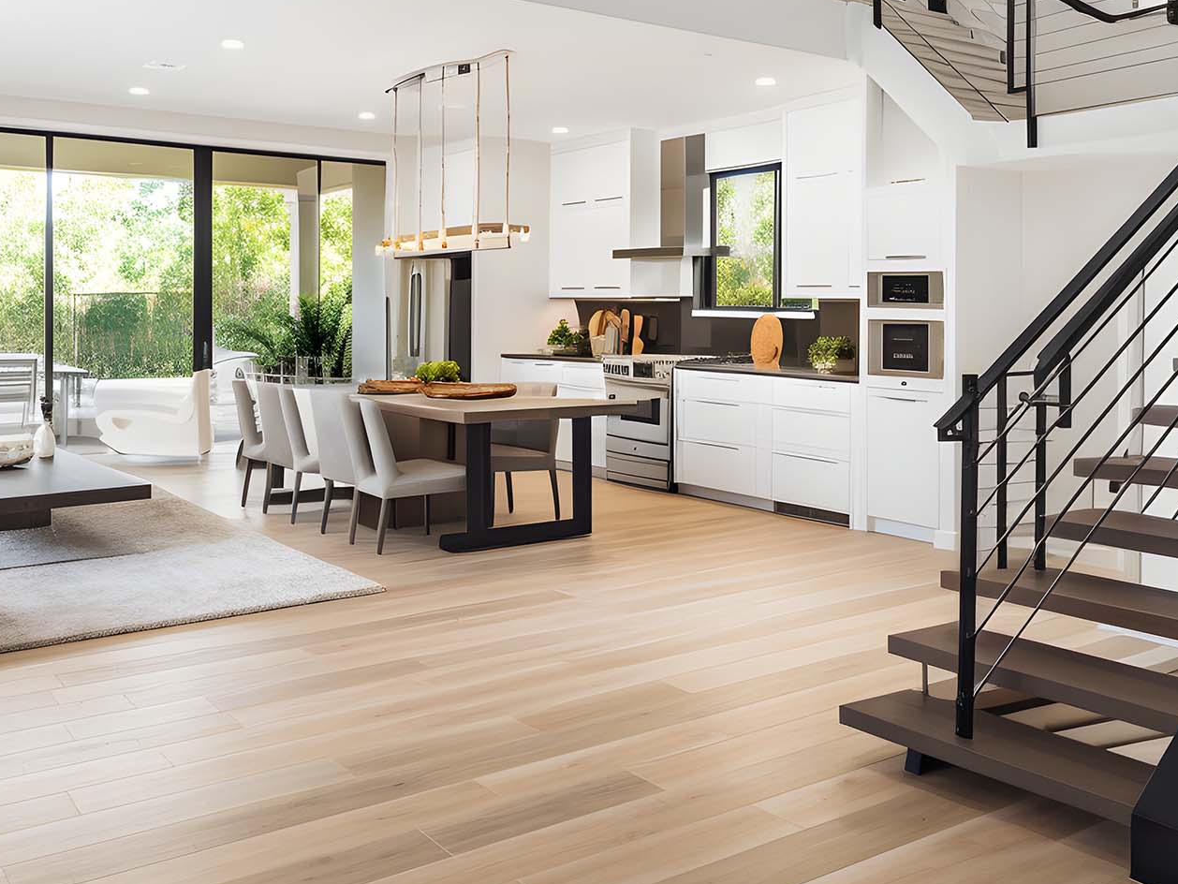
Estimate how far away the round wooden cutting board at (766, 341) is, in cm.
772.7
